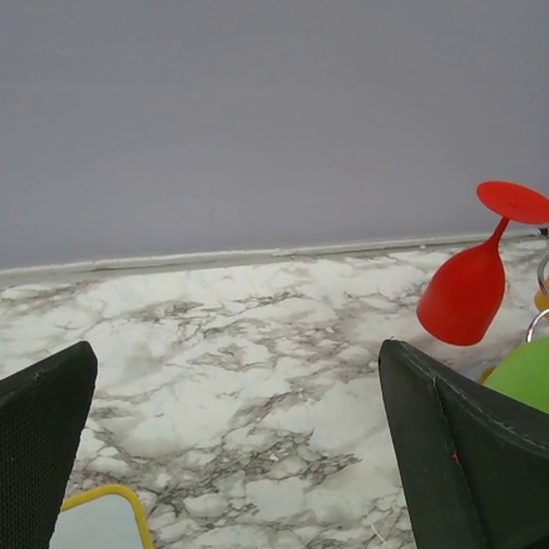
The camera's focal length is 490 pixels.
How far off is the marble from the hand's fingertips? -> 39.9 centimetres
